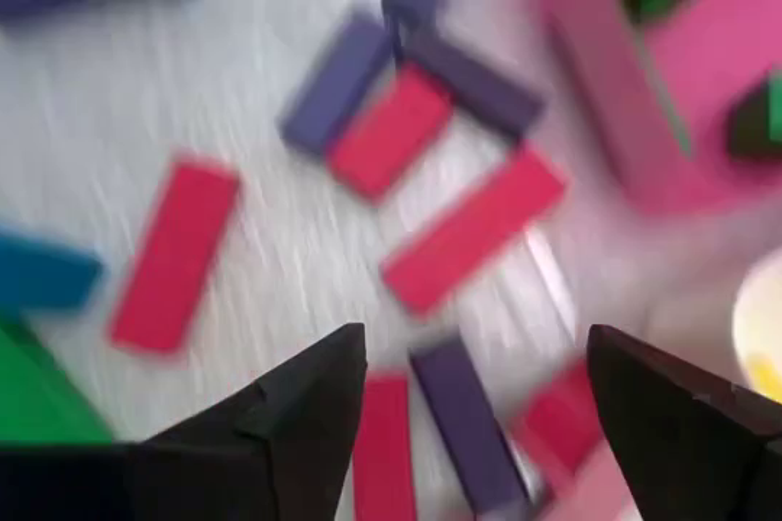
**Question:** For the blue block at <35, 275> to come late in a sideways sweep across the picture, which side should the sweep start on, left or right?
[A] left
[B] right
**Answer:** [B]

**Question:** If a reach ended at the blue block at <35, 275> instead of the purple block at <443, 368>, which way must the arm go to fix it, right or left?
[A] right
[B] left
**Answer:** [A]

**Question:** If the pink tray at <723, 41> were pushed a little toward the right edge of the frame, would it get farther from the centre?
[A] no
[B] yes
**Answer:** [B]

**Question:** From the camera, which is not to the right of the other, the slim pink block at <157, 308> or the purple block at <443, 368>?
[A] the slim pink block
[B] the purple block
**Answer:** [A]

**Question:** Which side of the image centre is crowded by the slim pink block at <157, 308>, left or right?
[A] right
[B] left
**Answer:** [B]

